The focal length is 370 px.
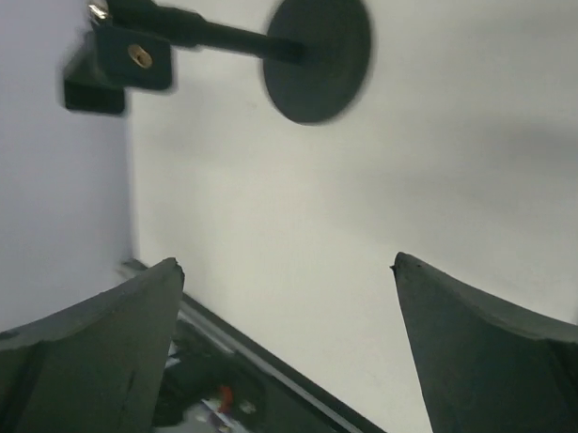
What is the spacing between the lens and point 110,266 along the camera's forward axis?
698 mm

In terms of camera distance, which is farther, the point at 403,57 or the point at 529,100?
the point at 403,57

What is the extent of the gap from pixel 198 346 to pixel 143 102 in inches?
14.04

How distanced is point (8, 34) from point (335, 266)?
545 millimetres

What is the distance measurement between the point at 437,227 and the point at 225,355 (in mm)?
340

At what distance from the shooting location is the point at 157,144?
1.708 ft

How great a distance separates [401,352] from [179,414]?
29.8 cm

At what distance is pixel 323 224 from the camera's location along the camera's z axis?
333mm

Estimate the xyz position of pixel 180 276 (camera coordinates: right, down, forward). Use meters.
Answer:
(-0.044, 0.025, 0.151)

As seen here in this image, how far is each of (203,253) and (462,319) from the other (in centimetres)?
42.7

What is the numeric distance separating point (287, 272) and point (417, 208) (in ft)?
0.527

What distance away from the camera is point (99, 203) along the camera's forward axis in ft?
2.137

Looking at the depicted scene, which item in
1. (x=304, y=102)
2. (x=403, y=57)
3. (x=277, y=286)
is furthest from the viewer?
(x=277, y=286)

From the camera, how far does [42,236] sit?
599mm

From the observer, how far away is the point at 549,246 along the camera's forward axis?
214 millimetres

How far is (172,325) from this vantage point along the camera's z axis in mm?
137

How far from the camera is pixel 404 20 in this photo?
25.0cm

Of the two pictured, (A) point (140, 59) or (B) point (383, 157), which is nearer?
(A) point (140, 59)

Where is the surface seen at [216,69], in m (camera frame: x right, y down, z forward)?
(-0.079, -0.161, 0.399)

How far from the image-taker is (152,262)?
0.604 meters

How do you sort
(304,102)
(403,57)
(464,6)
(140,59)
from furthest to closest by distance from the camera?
(304,102)
(403,57)
(464,6)
(140,59)

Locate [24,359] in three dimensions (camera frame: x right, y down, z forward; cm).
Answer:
(-4.5, 2.5, 6.3)

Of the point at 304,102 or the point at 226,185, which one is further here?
the point at 226,185
